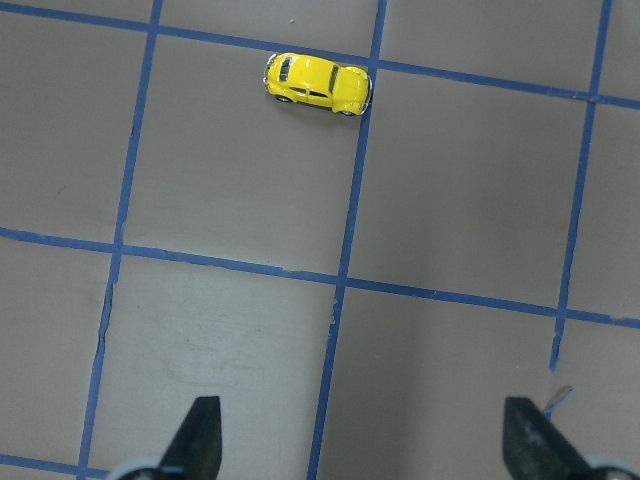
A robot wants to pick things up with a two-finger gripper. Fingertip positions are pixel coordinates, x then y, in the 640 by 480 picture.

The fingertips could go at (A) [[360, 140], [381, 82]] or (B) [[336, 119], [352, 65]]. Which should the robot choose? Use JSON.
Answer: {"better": "B", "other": "slips"}

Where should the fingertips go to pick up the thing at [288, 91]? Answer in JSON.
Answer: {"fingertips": [[318, 124], [321, 51]]}

